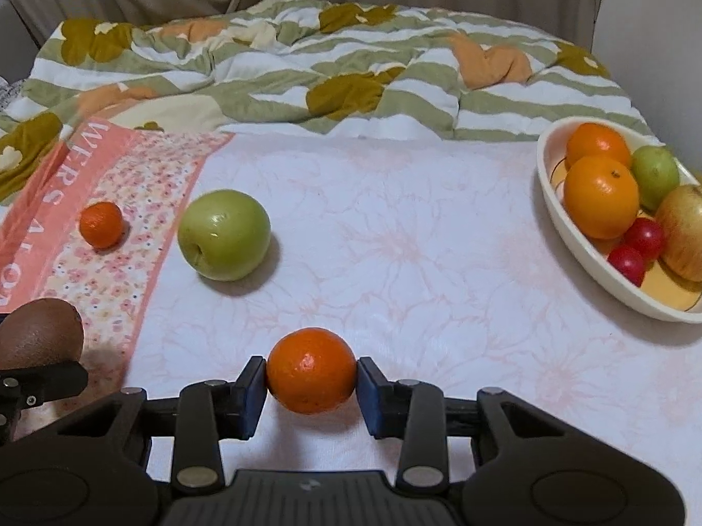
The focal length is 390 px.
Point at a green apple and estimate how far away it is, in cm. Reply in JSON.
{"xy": [224, 233], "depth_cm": 20.6}
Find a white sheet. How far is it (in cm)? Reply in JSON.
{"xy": [427, 252], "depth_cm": 23.2}
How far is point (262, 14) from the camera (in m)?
0.94
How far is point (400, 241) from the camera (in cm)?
23.8
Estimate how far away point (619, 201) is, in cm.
18.1
